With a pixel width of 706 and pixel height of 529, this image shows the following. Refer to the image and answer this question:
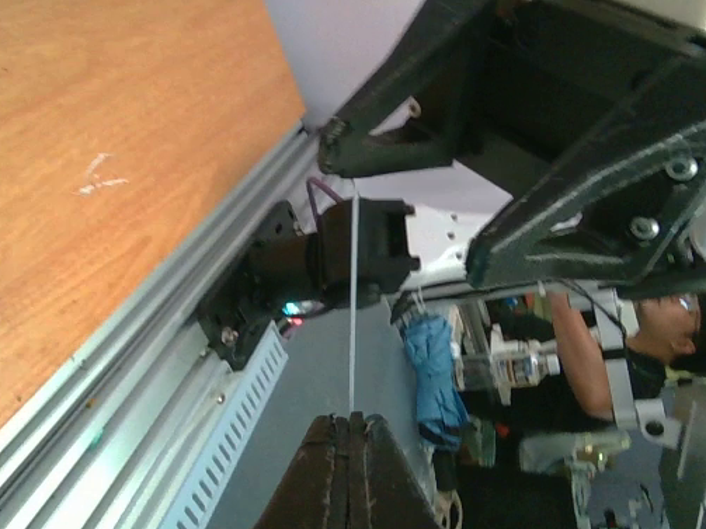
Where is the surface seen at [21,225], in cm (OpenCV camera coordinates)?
(-18.8, -2.2, 30.6)

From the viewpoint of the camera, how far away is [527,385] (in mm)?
1035

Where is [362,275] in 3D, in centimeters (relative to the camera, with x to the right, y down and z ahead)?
(0.7, 0.9, 42.9)

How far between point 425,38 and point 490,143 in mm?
54

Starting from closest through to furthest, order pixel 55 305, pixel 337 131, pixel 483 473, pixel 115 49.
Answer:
pixel 337 131 < pixel 55 305 < pixel 115 49 < pixel 483 473

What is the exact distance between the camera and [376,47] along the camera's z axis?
67.4cm

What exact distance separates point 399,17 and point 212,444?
516mm

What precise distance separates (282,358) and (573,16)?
43.4cm

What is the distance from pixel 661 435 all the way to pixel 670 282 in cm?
42.9

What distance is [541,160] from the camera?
0.186m

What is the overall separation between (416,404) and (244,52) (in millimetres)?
581

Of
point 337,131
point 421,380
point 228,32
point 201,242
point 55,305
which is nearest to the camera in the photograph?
point 337,131

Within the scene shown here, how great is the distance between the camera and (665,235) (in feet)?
0.521

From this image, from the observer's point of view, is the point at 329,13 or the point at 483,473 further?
the point at 483,473

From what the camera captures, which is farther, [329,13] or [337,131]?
[329,13]

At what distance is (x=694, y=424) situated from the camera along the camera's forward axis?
749 mm

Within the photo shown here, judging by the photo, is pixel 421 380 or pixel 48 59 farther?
pixel 421 380

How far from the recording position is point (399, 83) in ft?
0.506

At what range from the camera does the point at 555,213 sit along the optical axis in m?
0.126

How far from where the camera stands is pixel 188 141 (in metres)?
0.461

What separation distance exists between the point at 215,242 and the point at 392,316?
420 millimetres

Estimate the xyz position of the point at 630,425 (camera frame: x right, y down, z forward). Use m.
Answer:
(0.392, 0.227, 0.782)

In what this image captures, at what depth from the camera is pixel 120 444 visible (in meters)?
0.346
